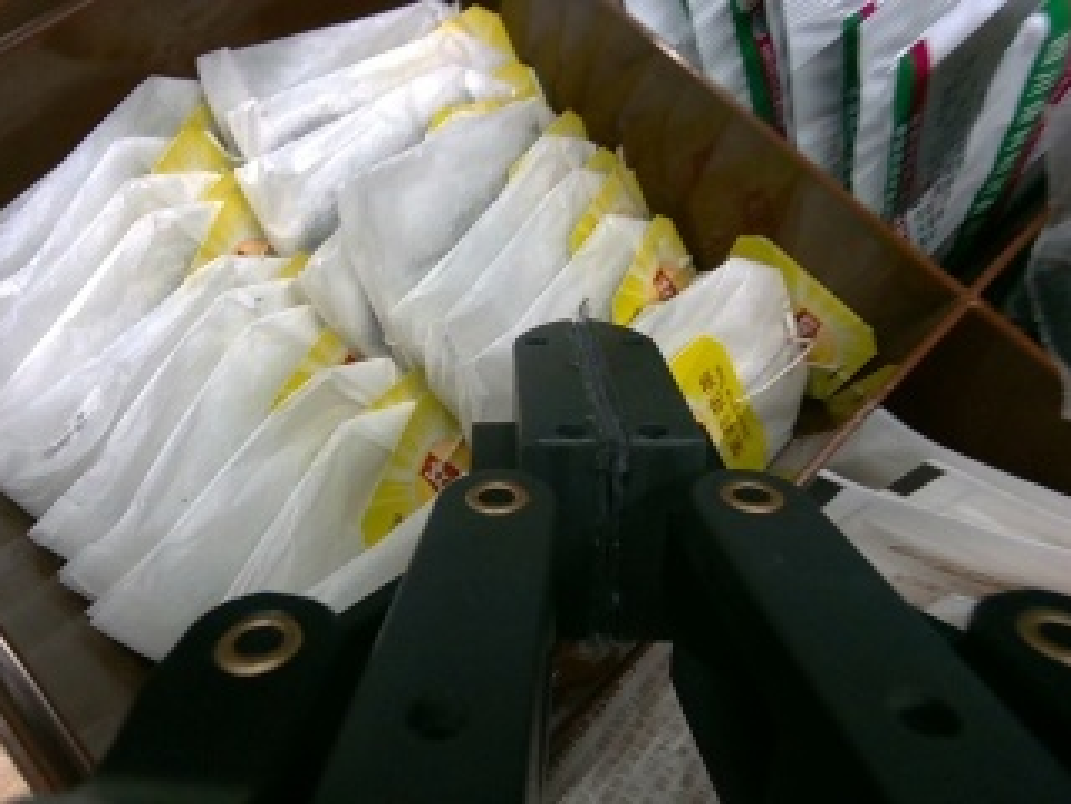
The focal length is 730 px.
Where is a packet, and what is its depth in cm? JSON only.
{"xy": [38, 437], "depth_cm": 10.8}
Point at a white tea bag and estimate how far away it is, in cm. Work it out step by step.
Pixel: (175, 584)
Edges: (122, 640), (380, 359)
Size in pixels = sqrt((380 - 122)^2 + (640 - 359)^2) = 381 px
Physical size: about 5.7 cm
Distance from the camera = focal length * physical size / size in pixels = 730 * 5.7 / 381 = 10.9 cm
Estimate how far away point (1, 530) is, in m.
0.098
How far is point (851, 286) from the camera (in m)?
0.120
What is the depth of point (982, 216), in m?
0.128
